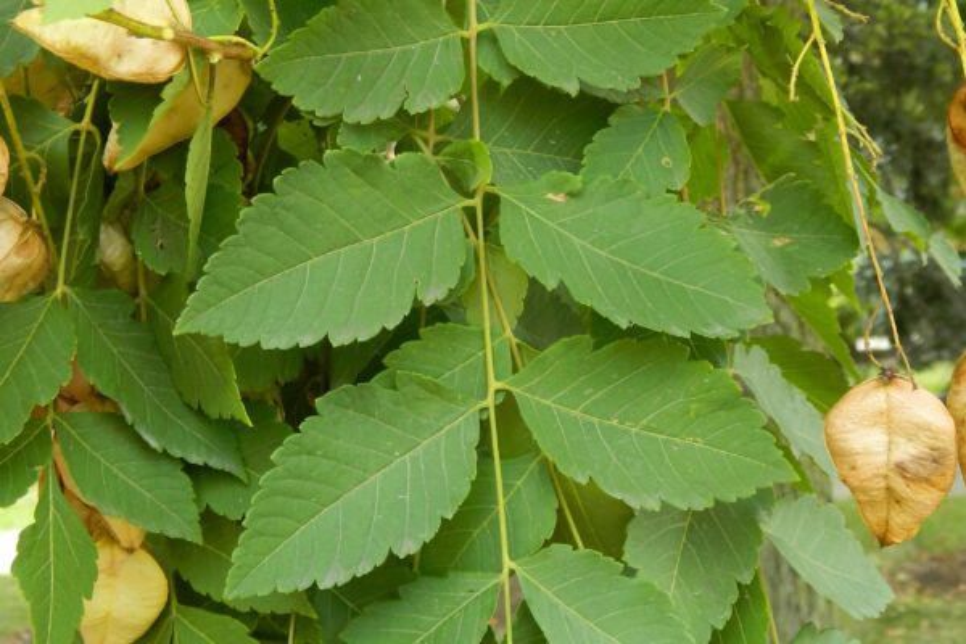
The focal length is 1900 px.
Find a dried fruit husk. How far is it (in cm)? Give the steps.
Position in the image: (892, 454)
Edges: (879, 377), (908, 538)
Apparent size = √((908 − 879)² + (538 − 377)²) = 164 px
Actual size ≈ 4.5 cm
Depth = focal length × actual size / apparent size = 1900 × 4.5 / 164 = 52.1 cm
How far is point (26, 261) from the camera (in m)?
0.550
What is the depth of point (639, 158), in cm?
56.2
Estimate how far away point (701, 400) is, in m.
0.525
